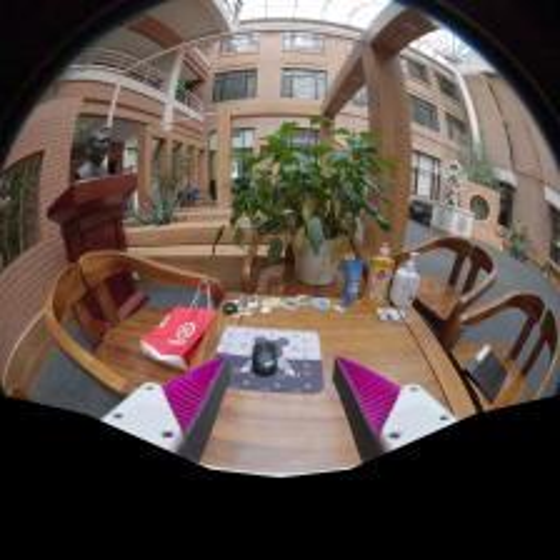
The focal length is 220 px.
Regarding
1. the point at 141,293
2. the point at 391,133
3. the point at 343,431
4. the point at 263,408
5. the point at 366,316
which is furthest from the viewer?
the point at 141,293

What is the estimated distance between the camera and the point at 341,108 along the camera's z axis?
2934mm

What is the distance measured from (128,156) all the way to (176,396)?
7.53 metres

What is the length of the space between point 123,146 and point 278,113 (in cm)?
483.9

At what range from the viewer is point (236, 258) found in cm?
173.7

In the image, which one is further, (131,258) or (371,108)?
(371,108)

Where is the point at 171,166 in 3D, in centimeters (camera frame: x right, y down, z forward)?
(-302.6, -313.7, 491.9)

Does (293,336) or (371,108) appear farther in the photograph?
(371,108)

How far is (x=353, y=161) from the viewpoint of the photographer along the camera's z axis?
940 mm

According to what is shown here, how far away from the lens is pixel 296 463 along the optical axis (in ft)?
0.86

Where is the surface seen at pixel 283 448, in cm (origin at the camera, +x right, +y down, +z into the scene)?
(0.6, 29.1, 29.0)

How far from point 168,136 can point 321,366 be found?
644.8 centimetres

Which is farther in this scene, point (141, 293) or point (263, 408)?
point (141, 293)

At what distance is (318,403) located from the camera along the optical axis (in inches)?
15.04

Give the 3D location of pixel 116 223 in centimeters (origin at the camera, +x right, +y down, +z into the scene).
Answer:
(-120.6, -40.8, 122.6)

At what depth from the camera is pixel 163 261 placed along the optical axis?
1.76 m

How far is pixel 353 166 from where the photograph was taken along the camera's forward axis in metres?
0.96

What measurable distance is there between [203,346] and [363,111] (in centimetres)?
697.4

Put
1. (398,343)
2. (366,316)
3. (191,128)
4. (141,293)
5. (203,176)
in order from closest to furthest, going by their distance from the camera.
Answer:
(398,343)
(366,316)
(141,293)
(191,128)
(203,176)

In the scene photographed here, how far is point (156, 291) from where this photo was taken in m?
1.84

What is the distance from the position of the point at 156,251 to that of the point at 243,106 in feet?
12.34

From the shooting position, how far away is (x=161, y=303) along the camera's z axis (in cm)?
165.4

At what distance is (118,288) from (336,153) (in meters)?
1.71
